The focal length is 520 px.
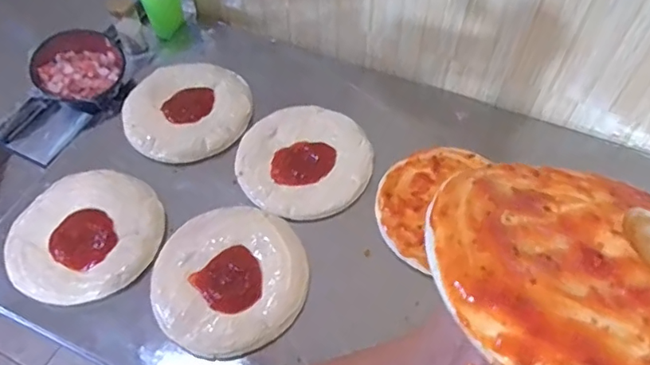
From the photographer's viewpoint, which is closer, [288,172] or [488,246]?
[488,246]

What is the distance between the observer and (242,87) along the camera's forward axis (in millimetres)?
884

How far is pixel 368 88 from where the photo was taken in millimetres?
985

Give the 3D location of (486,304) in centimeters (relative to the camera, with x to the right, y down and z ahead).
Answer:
(9.2, 7.0, 29.7)

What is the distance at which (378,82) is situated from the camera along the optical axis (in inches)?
37.81

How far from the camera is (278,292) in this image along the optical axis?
67.4 centimetres

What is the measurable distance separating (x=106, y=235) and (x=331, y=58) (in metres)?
0.50

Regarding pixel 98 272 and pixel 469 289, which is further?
pixel 98 272

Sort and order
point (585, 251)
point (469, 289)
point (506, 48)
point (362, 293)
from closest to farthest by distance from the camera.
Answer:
point (469, 289), point (585, 251), point (506, 48), point (362, 293)

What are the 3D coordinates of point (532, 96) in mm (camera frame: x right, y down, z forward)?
(334, -139, 826)

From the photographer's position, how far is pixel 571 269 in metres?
0.32

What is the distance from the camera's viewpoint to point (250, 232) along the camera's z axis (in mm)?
724

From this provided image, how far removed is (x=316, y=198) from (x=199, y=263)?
19.0 centimetres

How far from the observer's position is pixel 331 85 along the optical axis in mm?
1010

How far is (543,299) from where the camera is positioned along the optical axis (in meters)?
0.30

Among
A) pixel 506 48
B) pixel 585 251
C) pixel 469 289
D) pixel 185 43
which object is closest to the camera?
pixel 469 289

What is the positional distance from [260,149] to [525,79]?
16.97 inches

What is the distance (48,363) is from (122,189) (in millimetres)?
956

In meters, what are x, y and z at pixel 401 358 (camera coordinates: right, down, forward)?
(0.048, 0.110, 0.326)

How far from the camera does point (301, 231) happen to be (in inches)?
33.15

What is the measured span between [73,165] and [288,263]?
417mm

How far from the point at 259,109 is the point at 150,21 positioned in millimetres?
262

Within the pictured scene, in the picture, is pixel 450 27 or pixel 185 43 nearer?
pixel 450 27
